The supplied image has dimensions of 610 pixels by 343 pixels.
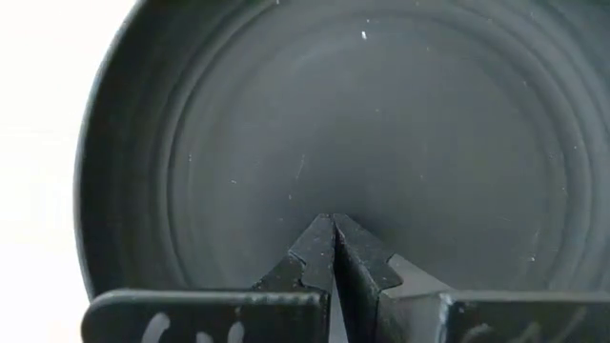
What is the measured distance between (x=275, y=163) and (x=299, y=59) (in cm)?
4.5

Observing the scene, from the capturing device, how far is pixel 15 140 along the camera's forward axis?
5.07 inches

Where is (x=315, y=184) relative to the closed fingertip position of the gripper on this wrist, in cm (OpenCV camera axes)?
(-0.7, -1.5, 2.1)

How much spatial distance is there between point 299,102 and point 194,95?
0.046 meters

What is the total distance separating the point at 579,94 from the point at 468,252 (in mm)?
73

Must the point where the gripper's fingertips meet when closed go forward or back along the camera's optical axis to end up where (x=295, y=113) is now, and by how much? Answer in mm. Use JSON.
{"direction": "forward", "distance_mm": 20}

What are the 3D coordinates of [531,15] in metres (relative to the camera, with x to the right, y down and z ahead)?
(0.083, -0.059, 0.113)

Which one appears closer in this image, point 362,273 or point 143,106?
point 362,273

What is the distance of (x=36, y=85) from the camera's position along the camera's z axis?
5.05 inches

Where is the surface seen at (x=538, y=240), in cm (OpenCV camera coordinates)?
(9.3, 2.7, 12.2)

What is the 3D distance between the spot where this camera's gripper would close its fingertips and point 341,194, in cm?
2.2

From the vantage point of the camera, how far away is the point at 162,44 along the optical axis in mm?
126

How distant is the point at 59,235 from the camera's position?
0.419 ft

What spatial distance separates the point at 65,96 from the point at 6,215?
56mm

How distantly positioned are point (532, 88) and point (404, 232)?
0.248 ft

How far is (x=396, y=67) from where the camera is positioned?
0.124 m

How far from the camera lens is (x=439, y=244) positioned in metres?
0.124

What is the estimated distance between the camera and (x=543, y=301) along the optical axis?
35mm

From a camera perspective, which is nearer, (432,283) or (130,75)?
(432,283)

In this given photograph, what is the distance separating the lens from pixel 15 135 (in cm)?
12.9

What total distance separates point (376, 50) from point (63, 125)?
0.438ft

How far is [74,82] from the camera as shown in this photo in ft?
0.417

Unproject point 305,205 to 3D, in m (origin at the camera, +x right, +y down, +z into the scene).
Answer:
(-0.001, 0.013, 0.131)

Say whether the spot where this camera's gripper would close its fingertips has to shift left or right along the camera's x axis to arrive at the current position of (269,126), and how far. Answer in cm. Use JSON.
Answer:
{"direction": "left", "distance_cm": 2.6}

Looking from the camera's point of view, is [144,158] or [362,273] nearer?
[362,273]
